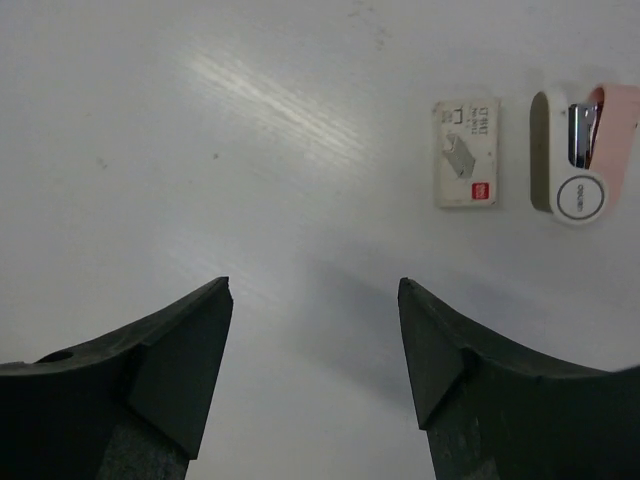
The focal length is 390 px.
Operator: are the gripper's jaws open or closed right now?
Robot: the jaws are open, with a clear gap between them.
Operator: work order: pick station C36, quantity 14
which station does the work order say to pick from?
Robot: it says to pick from station C36.
Operator: how far is the spot at (120, 172) from the spot at (14, 344) in real life
Robot: 15.7 cm
Operator: Need depth of the spot at (160, 330) from the camera.
Robot: 9.2 cm
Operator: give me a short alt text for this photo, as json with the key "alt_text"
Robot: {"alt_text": "a small box and a pink and white stapler on a pale surface, seen between two dark gripper fingers"}
Operator: Which is more close to camera, the small staple box at (467, 153) or the spot at (120, 172)?
Robot: The small staple box at (467, 153)
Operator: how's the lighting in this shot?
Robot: pretty dim, with a faint glare
